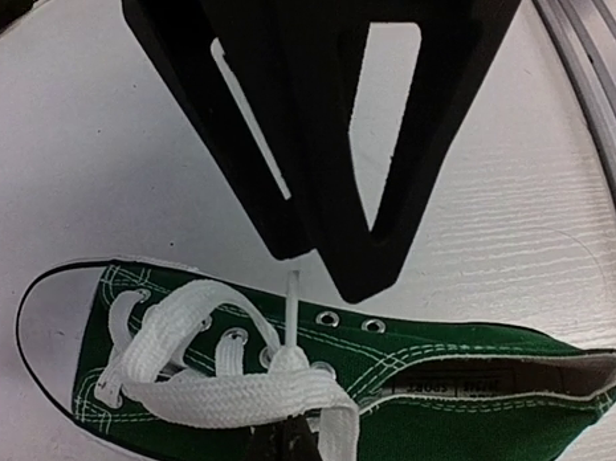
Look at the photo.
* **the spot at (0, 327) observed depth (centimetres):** 22.8
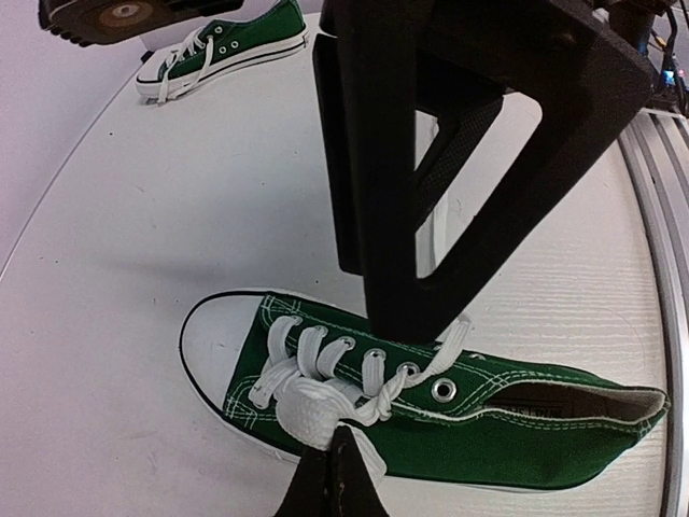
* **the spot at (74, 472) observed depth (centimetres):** 20.7
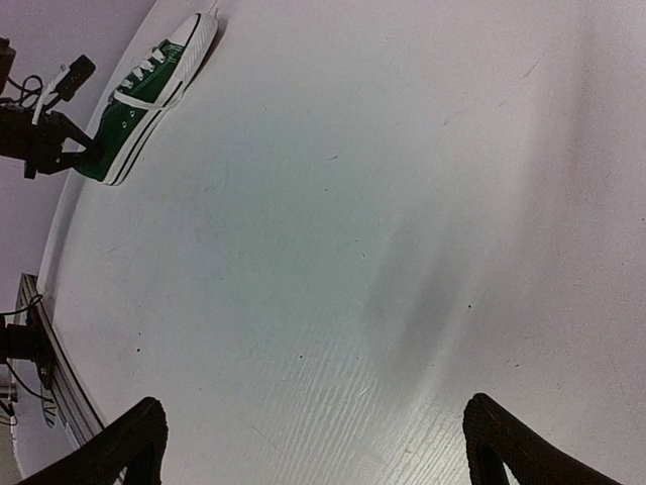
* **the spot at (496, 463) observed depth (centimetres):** 7.7
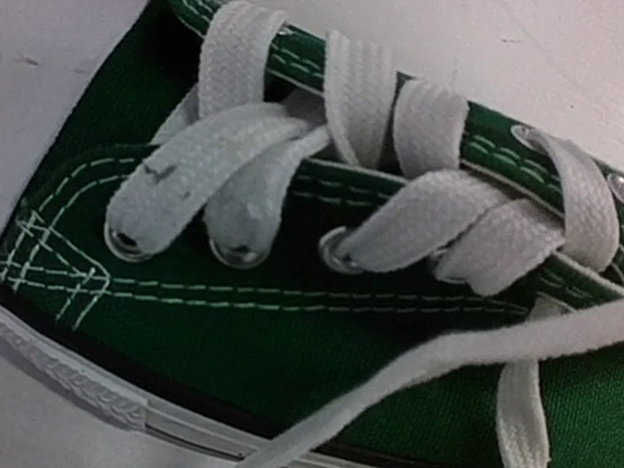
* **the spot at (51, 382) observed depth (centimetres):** 9.8
